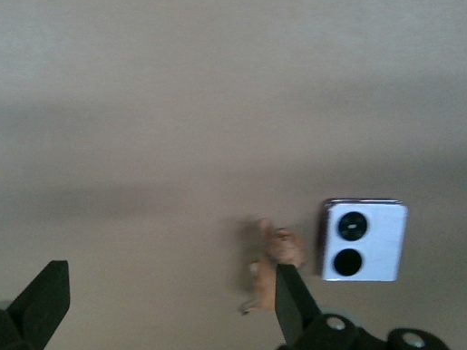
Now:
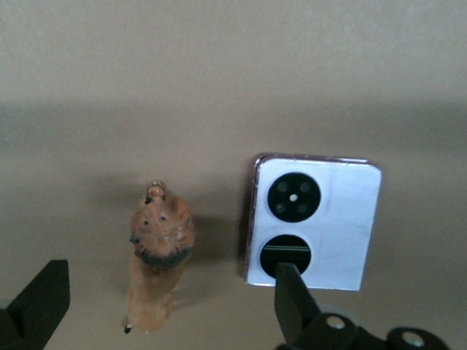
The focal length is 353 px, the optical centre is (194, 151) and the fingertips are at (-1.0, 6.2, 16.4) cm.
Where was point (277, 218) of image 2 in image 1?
[342, 239]
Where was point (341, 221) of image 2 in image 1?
[381, 239]
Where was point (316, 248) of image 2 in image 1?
[367, 256]
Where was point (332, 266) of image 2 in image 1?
[376, 266]
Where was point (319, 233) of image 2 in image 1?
[368, 247]
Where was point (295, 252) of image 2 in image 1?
[354, 259]
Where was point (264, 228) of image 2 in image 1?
[334, 245]
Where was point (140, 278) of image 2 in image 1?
[269, 280]
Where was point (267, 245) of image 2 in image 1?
[337, 255]
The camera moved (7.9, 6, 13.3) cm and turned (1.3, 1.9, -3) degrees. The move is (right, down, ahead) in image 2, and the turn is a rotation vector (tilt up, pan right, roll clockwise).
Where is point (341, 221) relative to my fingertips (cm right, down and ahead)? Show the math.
In image 1: (381, 239)
Lens distortion: small
With the camera's turn undone = (381, 239) rotated by (-1.3, -1.9, 3) degrees = (362, 255)
Parallax in y = 255 - 221 = 34 px
Pixels from centre = 255 - 151 = 104 px
Depth = (focal length × move down - pixels from centre × move ahead) / parallax = (353 × 6 - 104 × 13.3) / 34 = (2118 - 1383.2) / 34 = 734.8 / 34 = 21.6 cm
Right of the camera = (x - centre x) × depth / focal length = (341 - 194) × 21.6 / 353 = 9.0 cm
Down from the camera = (y - centre y) × depth / focal length = (221 - 151) × 21.6 / 353 = 4.3 cm
Offset = (right, down, depth) - fingertips = (9.0, 4.3, 21.6) - (-1.0, 6.2, 16.4) = (10.0, -1.9, 5.2) cm
Between the fingers? no
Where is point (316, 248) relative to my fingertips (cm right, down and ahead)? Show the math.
In image 1: (367, 256)
Lens distortion: small, but the point shifts too little to triangulate reliably
Depth ≈ 21.3 cm
Right of the camera = (x - centre x) × depth / focal length = (316 - 194) × 21.3 / 353 = 7.4 cm
Down from the camera = (y - centre y) × depth / focal length = (248 - 151) × 21.3 / 353 = 5.9 cm
Offset = (right, down, depth) - fingertips = (7.4, 5.9, 21.3) - (-1.0, 6.2, 16.4) = (8.4, -0.3, 4.9) cm
Between the fingers? no
